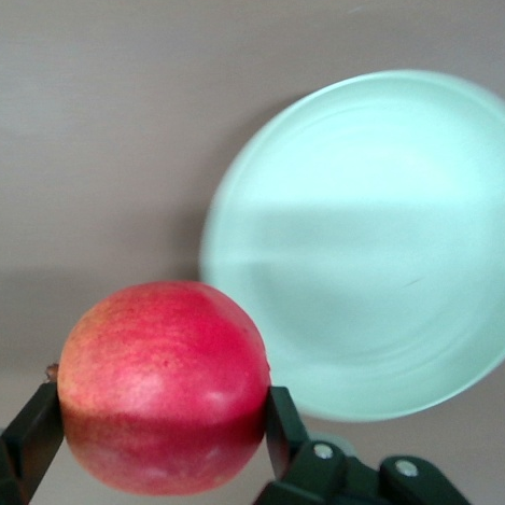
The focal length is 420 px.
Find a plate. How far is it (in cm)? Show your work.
Pixel: (370, 230)
Opposite edges: (368, 74), (368, 420)
Size in the image = 420 - 74 = 346 px
Real size ~ 22.9 cm
Depth = focal length * real size / size in the image = 420 * 22.9 / 346 = 27.8 cm
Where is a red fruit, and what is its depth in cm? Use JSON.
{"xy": [163, 381], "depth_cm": 12.3}
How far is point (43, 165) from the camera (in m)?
0.270
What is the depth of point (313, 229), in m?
0.279
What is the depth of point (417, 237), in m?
0.284
